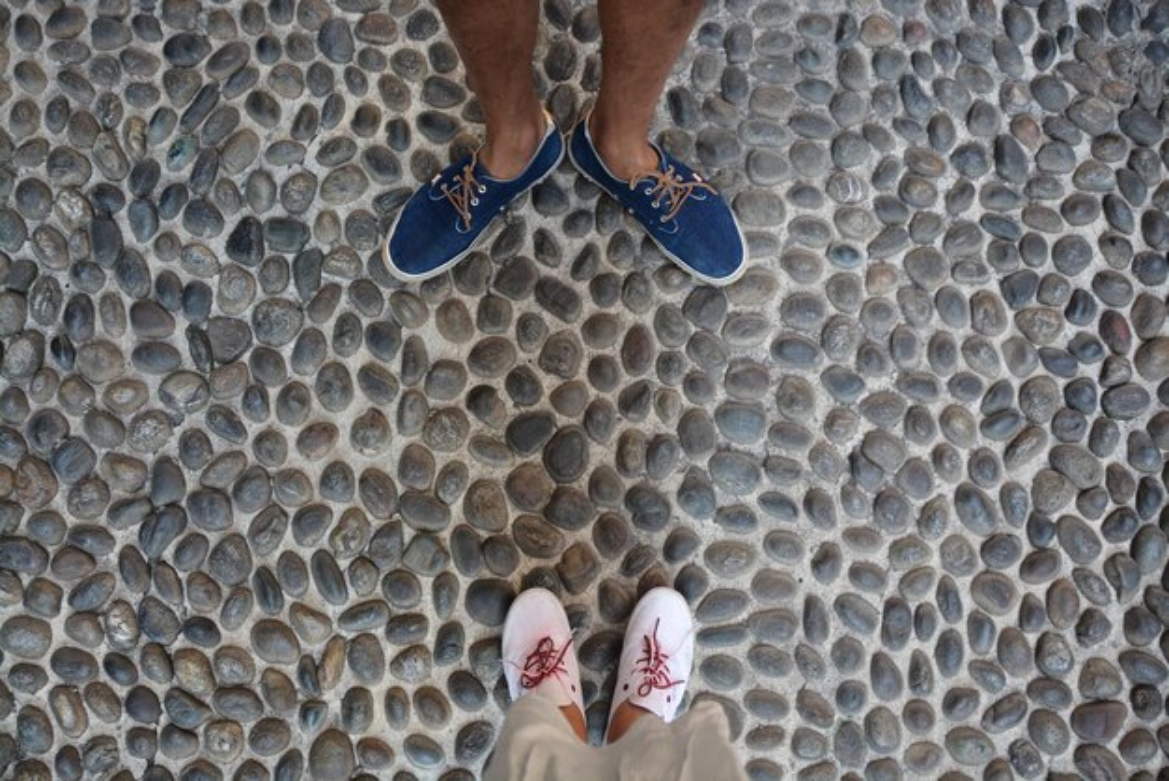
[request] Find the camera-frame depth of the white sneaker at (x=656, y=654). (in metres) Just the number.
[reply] 2.22
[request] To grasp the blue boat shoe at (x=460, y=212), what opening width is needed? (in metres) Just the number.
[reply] 0.11
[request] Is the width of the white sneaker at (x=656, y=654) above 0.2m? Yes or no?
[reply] No.
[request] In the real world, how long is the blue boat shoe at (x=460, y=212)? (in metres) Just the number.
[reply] 0.30
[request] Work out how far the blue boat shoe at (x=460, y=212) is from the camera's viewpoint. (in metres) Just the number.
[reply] 2.30
